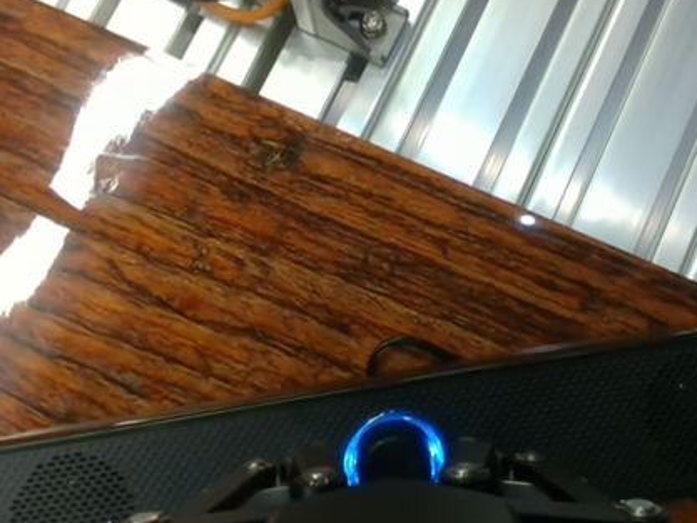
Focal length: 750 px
Q1. Along the viewing direction, how far away is the speaker at (x=669, y=395), in mm?
A1. Approximately 269 millimeters.

Q2. Along the viewing direction, how far away is the spot at pixel (x=378, y=101), in mm?
A2. Approximately 357 millimeters.

Q3. Along the viewing direction, how far away is the spot at pixel (x=239, y=431), in mm?
A3. Approximately 270 millimeters.

Q4. Along the viewing direction, how far away is the spot at pixel (x=624, y=116), in mm?
A4. Approximately 348 millimeters.

Q5. Along the viewing direction, how far away is the spot at pixel (x=544, y=124), in mm?
A5. Approximately 350 millimeters.

Q6. Along the viewing direction, how far away is the spot at pixel (x=32, y=505), in mm?
A6. Approximately 273 millimeters.

Q7. Taking depth into account, what's the distance between the spot at pixel (x=625, y=368) and the speaker at (x=669, y=395), in mm?
A7. Approximately 19 millimeters.

Q8. Seen from the camera, which is farther off, the spot at pixel (x=179, y=92) or the spot at pixel (x=625, y=368)?
A8. The spot at pixel (x=179, y=92).

